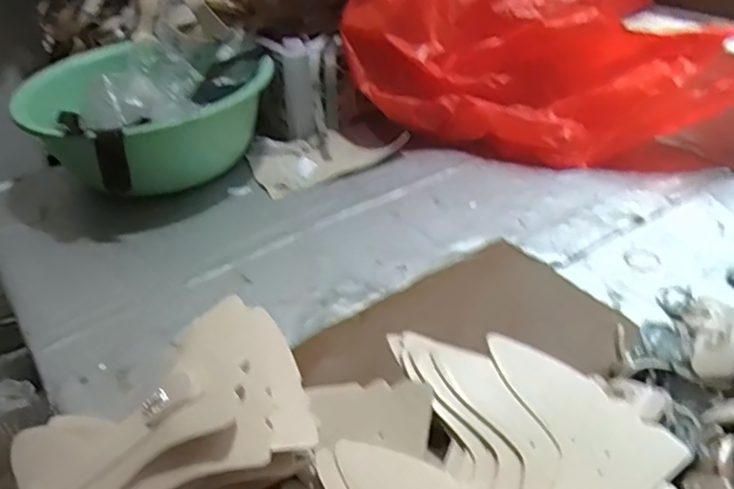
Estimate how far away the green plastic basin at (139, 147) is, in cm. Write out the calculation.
Opposite edges: (9, 105), (254, 132)
Actual span ~ 32.4 cm
Span in pixels = sqrt((254 - 9)**2 + (132 - 105)**2) = 246 px
Focal length ~ 610 px
Distance = focal length * actual span / span in pixels = 610 * 32.4 / 246 = 80.3 cm
